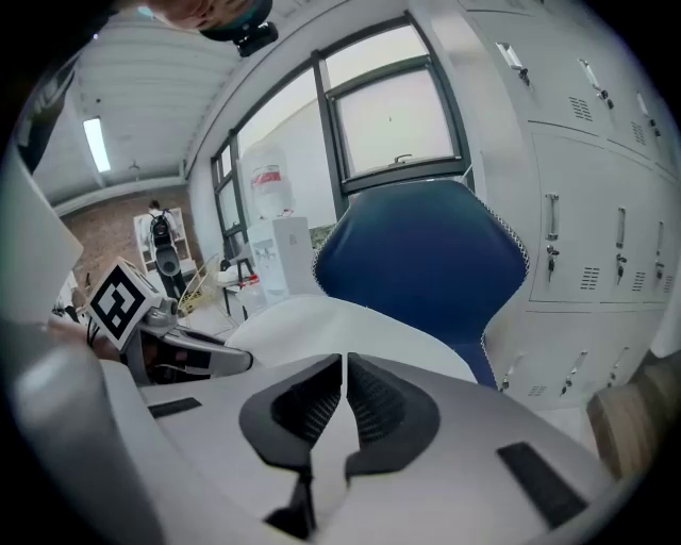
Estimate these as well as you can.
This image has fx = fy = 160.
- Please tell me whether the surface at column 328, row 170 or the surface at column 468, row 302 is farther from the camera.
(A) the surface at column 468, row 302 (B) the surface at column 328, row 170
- (B) the surface at column 328, row 170
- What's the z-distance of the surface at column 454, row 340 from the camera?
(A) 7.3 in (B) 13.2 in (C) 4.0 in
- (B) 13.2 in
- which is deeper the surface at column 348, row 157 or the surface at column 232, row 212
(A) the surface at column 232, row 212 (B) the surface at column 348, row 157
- (A) the surface at column 232, row 212
